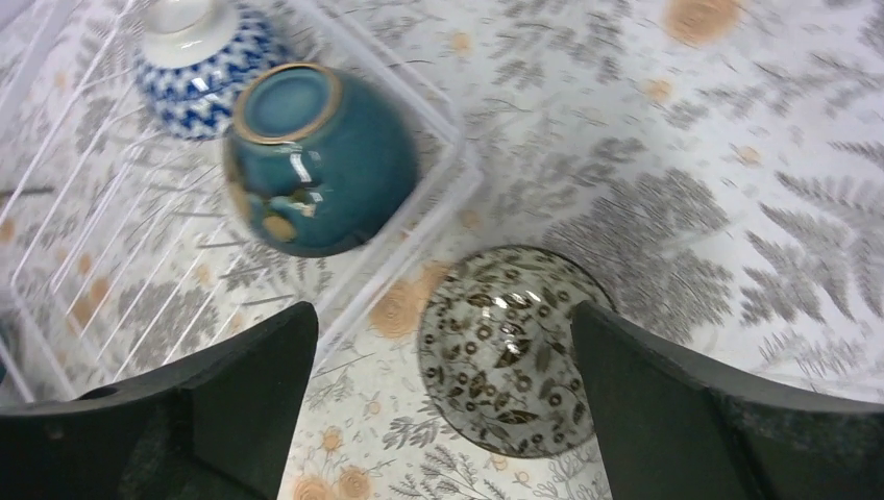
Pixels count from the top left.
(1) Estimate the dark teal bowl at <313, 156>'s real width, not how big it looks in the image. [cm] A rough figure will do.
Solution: 10 cm
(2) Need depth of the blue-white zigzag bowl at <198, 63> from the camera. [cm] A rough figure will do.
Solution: 28 cm
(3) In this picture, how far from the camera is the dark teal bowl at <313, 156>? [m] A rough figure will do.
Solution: 0.23 m
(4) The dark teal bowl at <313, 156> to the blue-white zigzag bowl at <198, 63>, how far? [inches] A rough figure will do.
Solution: 5 in
